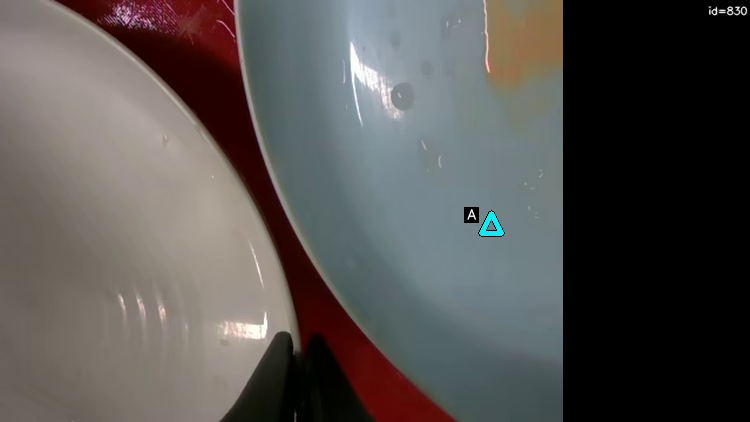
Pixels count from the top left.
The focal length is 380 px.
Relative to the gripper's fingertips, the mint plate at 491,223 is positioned 1.6 inches right, 1.4 inches up and 0.0 inches forward.
